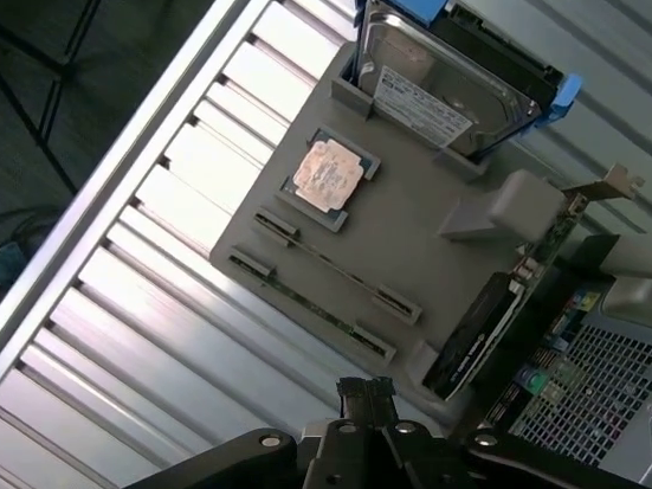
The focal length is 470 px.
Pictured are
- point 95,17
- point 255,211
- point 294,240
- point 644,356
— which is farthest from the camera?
point 95,17

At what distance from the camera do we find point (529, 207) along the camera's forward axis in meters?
0.23

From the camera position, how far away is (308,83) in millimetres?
373

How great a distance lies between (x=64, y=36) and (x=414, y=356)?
1.29 m

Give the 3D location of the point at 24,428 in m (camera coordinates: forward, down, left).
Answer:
(0.381, 0.149, 0.245)

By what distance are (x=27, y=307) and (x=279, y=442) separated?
1.177ft

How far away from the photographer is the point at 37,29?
1224mm

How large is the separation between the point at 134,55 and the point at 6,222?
0.56m

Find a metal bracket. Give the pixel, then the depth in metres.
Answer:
(611, 185), 0.246 metres

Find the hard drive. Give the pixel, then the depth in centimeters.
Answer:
(450, 82), 24.1 centimeters

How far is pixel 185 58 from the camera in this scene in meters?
0.37

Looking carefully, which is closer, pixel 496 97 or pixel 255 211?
pixel 496 97

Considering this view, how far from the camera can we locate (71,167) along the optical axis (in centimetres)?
122.7

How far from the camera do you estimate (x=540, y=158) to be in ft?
1.23

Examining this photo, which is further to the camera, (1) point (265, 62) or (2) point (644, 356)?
(1) point (265, 62)

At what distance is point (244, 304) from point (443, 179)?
0.18m

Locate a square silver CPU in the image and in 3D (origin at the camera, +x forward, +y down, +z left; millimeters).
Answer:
(327, 175), at (351, -51, -1)

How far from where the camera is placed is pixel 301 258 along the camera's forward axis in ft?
1.19

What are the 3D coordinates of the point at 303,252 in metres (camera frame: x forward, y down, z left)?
(0.363, 0.007, 0.017)

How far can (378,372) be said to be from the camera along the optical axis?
1.197ft
